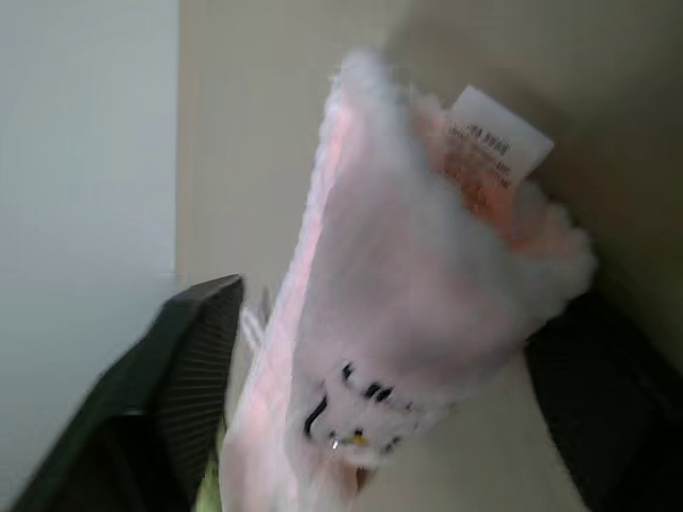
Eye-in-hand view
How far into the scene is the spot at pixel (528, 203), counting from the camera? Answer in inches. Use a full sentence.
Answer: Measured from the camera, the spot at pixel (528, 203) is 3.3 inches away.
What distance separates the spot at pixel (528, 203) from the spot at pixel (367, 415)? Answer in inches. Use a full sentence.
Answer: The spot at pixel (528, 203) and the spot at pixel (367, 415) sit about 2.2 inches from each other.
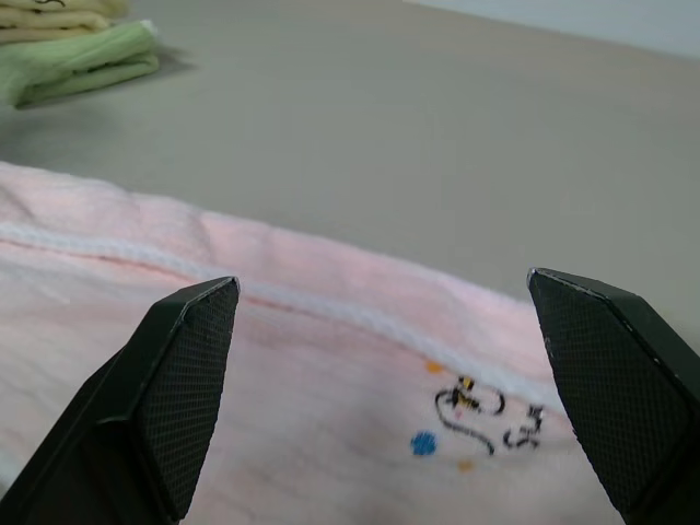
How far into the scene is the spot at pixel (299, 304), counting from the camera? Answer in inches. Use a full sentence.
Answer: Measured from the camera, the spot at pixel (299, 304) is 8.7 inches away.
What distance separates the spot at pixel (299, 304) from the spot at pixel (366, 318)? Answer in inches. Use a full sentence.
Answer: The spot at pixel (299, 304) and the spot at pixel (366, 318) sit about 1.4 inches from each other.
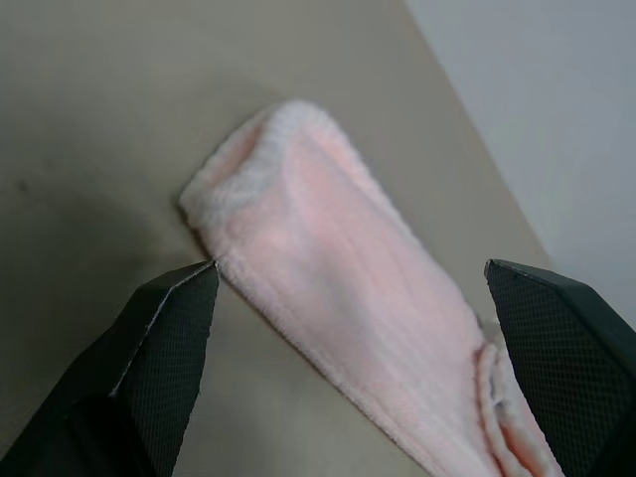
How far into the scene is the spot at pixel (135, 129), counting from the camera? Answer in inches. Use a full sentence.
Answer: Measured from the camera, the spot at pixel (135, 129) is 4.5 inches away.
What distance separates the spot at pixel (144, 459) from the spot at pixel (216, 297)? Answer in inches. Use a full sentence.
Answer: The spot at pixel (144, 459) and the spot at pixel (216, 297) sit about 1.9 inches from each other.
